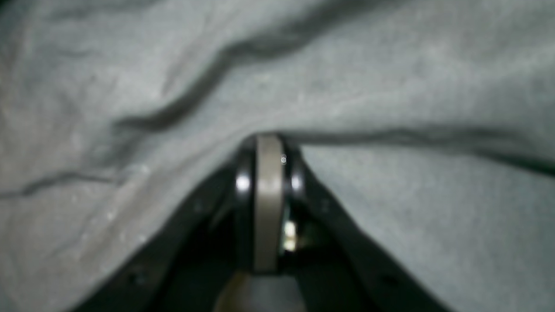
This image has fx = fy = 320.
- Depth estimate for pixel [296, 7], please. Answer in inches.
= 5.0
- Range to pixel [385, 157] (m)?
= 0.127
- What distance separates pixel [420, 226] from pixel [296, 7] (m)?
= 0.097
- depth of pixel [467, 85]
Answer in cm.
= 11.9
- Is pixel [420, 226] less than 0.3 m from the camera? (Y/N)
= Y
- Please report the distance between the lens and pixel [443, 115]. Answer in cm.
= 11.8
